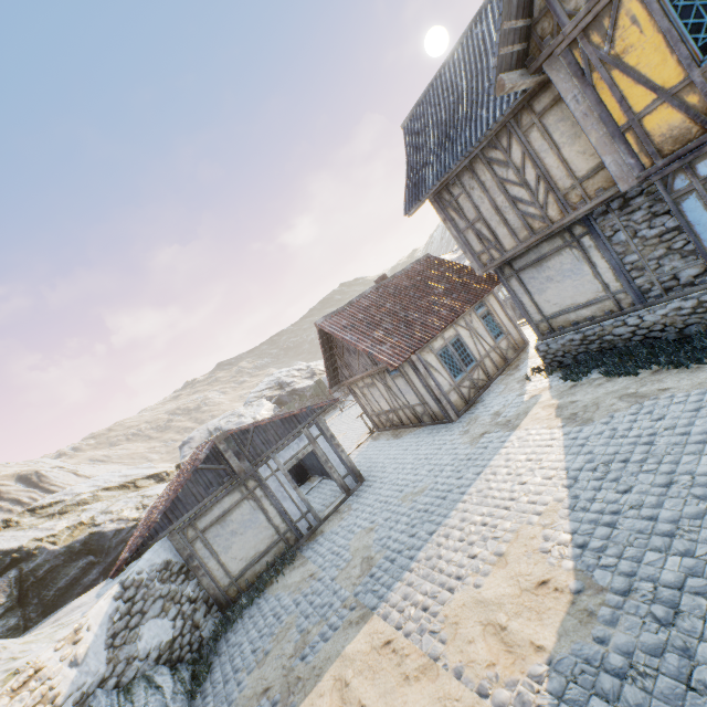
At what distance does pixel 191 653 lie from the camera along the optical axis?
9070 mm

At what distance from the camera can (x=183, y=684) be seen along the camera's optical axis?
8.18 metres

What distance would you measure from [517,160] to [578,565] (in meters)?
8.93

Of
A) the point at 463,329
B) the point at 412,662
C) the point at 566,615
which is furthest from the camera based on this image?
the point at 463,329

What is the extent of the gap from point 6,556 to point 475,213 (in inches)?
993

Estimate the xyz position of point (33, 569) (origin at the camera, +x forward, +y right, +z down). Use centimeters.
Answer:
(1681, -1521, 1027)

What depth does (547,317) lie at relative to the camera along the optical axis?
11211mm

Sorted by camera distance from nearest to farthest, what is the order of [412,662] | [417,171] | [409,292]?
[412,662]
[417,171]
[409,292]

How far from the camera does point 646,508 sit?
5.38 meters

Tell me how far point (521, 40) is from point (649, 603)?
9402mm

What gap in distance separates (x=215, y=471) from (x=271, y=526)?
253 centimetres

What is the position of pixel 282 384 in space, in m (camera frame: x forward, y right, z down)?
(41.41, -8.35, 3.69)

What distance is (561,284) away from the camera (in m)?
10.4

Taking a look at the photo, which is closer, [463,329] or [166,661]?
[166,661]

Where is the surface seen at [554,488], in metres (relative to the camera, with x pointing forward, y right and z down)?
(6.93, 3.93, 2.65)

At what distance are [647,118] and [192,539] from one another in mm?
14505

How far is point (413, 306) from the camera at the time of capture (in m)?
14.9

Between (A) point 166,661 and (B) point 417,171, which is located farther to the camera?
(B) point 417,171

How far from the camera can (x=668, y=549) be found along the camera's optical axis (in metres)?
4.68

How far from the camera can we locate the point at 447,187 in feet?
35.2

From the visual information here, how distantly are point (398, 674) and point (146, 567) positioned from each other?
23.9ft

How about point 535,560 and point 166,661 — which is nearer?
point 535,560

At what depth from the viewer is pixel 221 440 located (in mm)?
11148
